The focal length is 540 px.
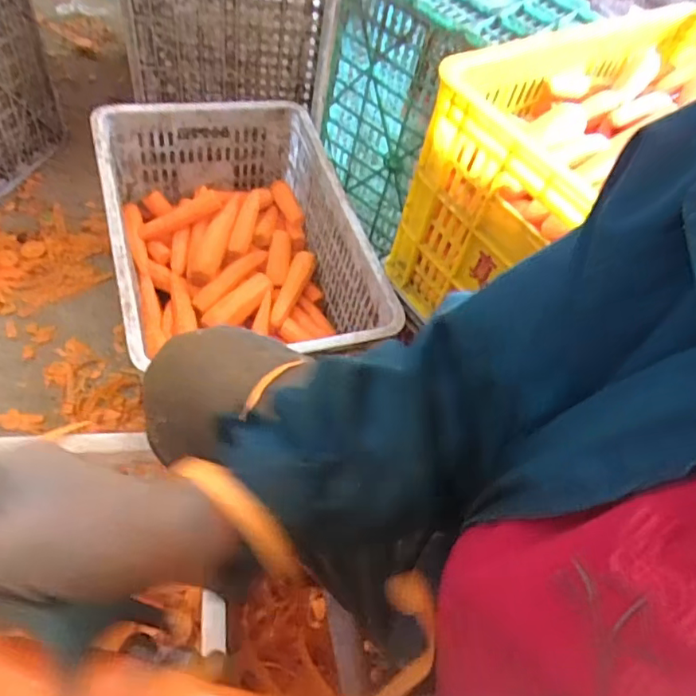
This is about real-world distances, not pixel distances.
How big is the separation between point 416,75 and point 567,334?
72.6cm

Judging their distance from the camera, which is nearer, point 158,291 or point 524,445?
point 524,445

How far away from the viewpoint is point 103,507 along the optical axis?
23.2 centimetres

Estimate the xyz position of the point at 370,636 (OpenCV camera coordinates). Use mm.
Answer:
(20, 252, 474)

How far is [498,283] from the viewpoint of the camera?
293 mm

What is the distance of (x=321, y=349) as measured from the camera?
0.699 meters

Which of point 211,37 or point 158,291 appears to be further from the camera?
point 211,37

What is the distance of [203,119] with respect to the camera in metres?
1.026

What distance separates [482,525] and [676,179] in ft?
0.552

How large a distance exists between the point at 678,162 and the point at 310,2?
1.097 meters

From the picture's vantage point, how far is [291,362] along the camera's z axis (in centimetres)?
47.5

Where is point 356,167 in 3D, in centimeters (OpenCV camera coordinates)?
(1.6, -35.1, 105.8)

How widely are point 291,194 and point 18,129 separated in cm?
66.0

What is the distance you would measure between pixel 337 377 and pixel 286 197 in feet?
2.856

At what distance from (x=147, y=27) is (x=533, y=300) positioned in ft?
3.747

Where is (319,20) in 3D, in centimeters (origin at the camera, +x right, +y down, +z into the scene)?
(-5.6, -65.1, 107.8)

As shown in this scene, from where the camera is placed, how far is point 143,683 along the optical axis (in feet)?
0.779

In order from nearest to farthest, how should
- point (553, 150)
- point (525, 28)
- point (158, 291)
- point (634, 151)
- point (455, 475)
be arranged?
point (634, 151)
point (455, 475)
point (553, 150)
point (525, 28)
point (158, 291)

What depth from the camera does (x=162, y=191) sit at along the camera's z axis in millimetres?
1099

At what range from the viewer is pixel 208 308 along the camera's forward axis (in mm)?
944

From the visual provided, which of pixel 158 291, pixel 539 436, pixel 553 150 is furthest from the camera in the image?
pixel 158 291

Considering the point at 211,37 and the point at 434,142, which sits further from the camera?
the point at 211,37

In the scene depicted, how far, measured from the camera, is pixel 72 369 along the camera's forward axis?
932mm
